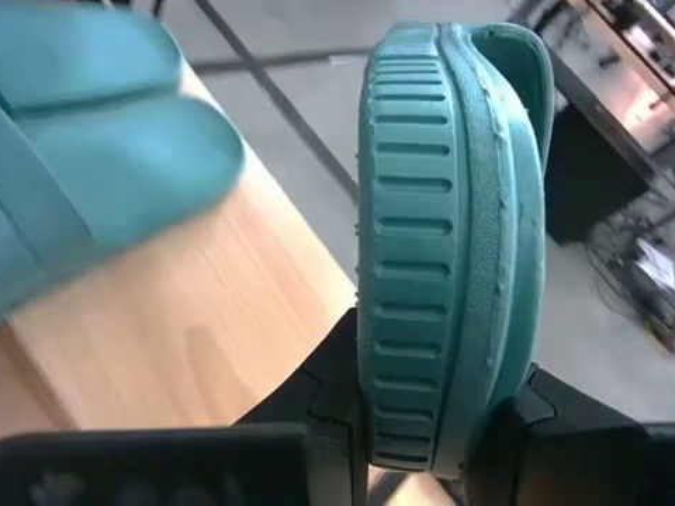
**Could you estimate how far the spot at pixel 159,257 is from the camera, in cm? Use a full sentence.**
Relative to the camera, the spot at pixel 159,257 sits at a depth of 29.3 cm.

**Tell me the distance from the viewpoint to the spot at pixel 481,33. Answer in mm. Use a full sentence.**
Seen from the camera, the spot at pixel 481,33 lies at a depth of 91 mm.

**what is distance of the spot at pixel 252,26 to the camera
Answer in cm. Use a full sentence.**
The depth of the spot at pixel 252,26 is 223.1 cm.

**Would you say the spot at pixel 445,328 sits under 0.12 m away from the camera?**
Yes

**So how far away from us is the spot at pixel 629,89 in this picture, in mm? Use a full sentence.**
The range from the camera to the spot at pixel 629,89 is 2559 mm.

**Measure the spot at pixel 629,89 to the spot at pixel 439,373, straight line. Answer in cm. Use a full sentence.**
The 3D distance between the spot at pixel 629,89 and the spot at pixel 439,373 comes to 318.3 cm.

